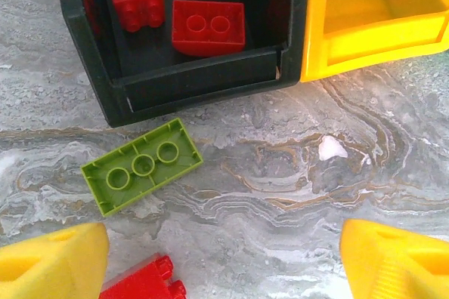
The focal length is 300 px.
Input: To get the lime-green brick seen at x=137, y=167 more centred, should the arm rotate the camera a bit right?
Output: no
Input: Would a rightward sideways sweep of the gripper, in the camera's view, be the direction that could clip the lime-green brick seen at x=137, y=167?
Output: no
